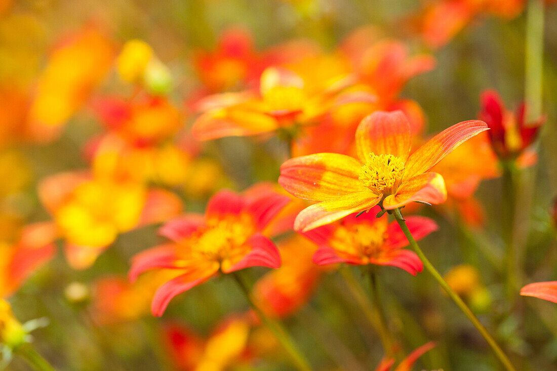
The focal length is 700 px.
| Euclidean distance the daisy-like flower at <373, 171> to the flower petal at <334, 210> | 1.2 centimeters |
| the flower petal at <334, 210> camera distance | 12.6 centimeters |
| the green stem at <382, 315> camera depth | 14.1 centimeters |
